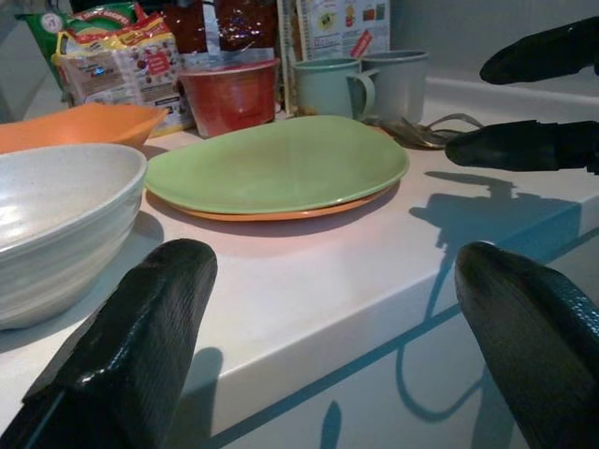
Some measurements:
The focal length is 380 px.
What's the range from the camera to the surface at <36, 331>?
around 19.5cm

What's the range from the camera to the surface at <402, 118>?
around 42.7cm

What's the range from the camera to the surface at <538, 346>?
around 6.8cm

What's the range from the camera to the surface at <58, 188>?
around 25.2cm

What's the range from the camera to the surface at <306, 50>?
around 50.8cm

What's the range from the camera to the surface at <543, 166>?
around 19.5cm

